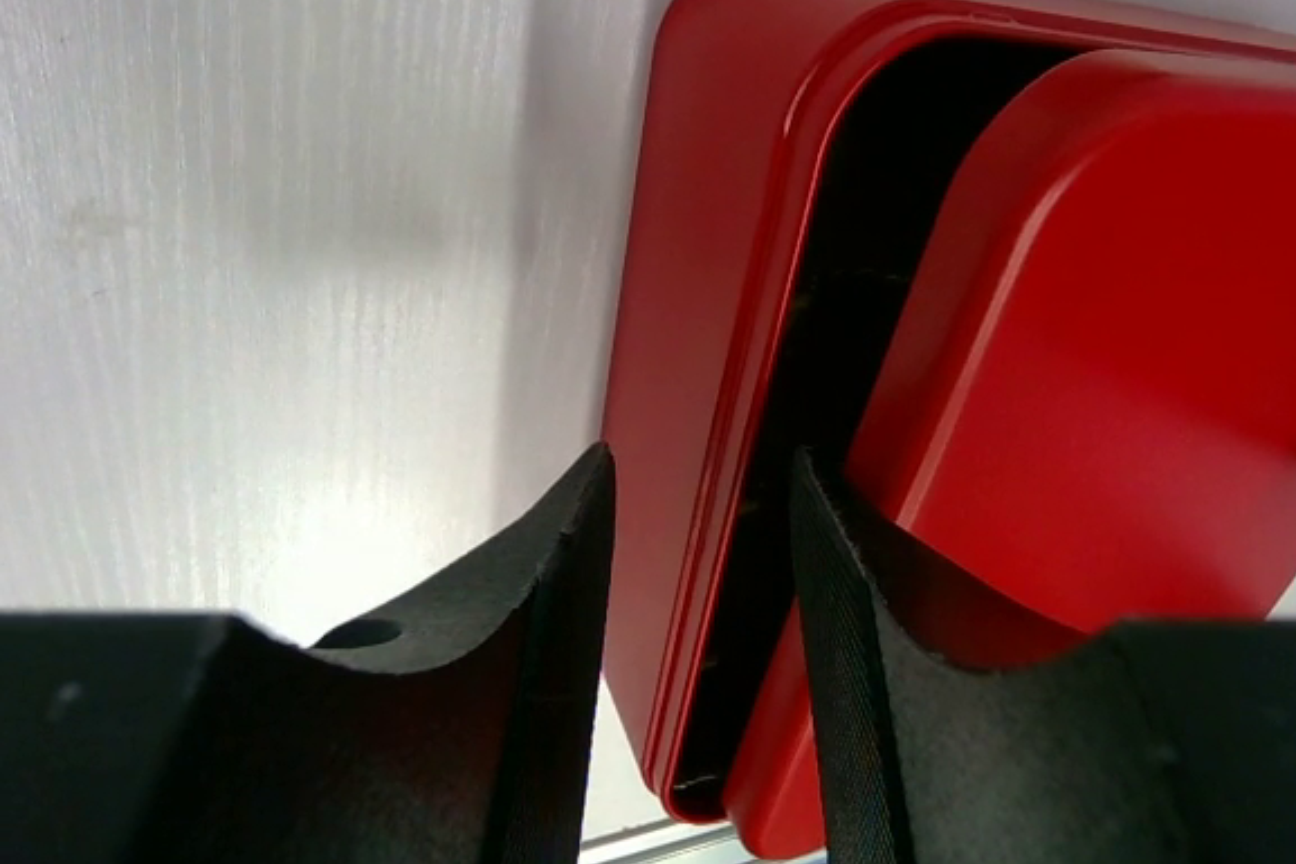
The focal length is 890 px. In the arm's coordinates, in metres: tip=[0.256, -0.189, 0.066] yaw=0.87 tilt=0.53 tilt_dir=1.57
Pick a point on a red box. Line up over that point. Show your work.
Red box: at (677, 357)
Where the gripper would land: (690, 454)
Error right in the image ≈ 0.004 m
Error up in the image ≈ 0.010 m
Image right, in the arm's axes = (cos(yaw), sin(yaw)) = (cos(0.87), sin(0.87)) = (0.645, 0.764)
Image up, in the arm's axes = (-sin(yaw), cos(yaw)) = (-0.764, 0.645)
Move = error right × image right + error up × image up = 0.004 × (0.645, 0.764) + 0.010 × (-0.764, 0.645) = (-0.005, 0.010) m
Goal = tip + move = (0.256, -0.189) + (-0.005, 0.010) = (0.251, -0.179) m
Length of the move = √((-0.005)² + 0.010²) = 0.011 m
Lined up to begin with (within 0.02 m)? 0.011 < 0.02, so yes
